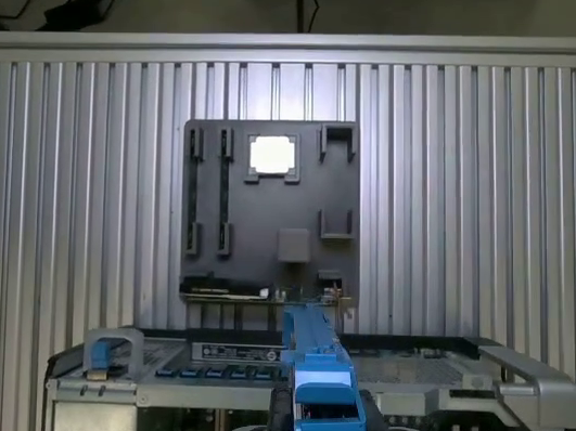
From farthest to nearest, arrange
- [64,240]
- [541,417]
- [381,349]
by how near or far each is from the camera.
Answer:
[64,240] → [381,349] → [541,417]

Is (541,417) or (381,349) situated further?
(381,349)

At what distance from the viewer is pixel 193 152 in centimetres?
48.1

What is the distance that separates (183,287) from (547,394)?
1.070 ft

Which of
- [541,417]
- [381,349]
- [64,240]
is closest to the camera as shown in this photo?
[541,417]

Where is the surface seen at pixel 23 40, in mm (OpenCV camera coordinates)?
(-322, -213, 525)

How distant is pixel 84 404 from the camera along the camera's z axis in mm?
322

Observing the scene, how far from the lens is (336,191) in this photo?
0.496 m

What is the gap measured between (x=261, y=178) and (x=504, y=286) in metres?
0.309

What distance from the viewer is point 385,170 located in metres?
0.504

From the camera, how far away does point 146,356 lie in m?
0.402

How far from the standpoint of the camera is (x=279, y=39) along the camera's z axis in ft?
1.713

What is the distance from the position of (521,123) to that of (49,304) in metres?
0.597

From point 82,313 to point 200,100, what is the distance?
28.6 cm

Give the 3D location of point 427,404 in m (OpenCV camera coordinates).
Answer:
(0.108, 0.146, 0.321)

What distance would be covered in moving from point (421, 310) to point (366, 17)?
117.9 cm

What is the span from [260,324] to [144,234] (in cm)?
17.2

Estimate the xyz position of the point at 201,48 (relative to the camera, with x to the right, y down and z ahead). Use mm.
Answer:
(-105, -202, 522)

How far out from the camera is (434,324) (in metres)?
0.486

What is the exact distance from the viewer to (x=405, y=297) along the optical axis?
49.1 cm

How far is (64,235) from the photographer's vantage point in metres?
0.500

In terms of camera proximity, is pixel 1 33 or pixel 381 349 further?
pixel 1 33

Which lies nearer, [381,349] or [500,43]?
[381,349]
